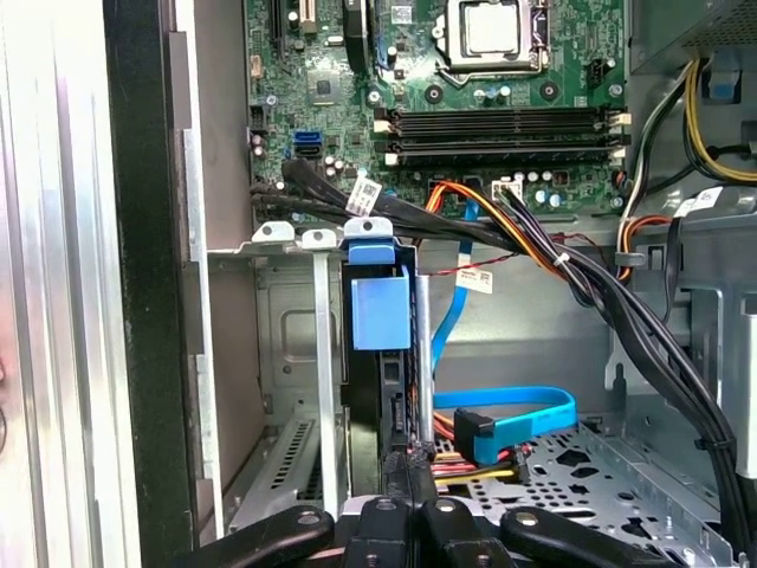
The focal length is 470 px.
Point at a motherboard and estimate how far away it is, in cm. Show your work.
Pixel: (490, 95)
Opposite edges: (250, 107), (623, 107)
Apparent span = 623 - 250 = 373 px
Physical span ≈ 23.7 cm
Depth = focal length · physical span / apparent span = 470 · 23.7 / 373 = 29.9 cm
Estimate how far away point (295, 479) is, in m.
0.229
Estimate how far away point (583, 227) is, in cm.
31.4
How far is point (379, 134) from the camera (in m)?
0.301
